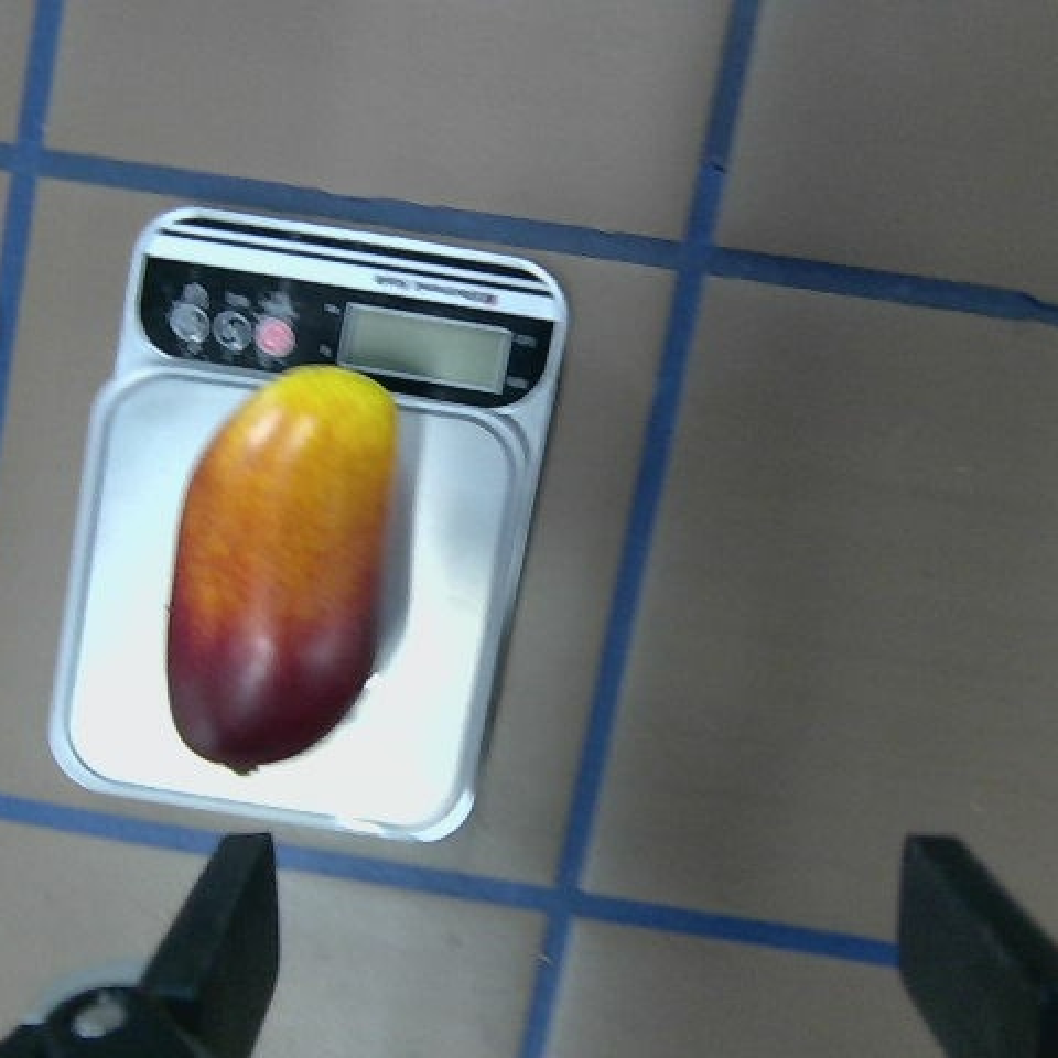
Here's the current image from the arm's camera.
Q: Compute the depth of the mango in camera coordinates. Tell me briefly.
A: Somewhere near 11.1 inches.
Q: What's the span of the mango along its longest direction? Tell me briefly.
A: close to 4.5 inches
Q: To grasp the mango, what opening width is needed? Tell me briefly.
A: It's about 2.3 inches across.
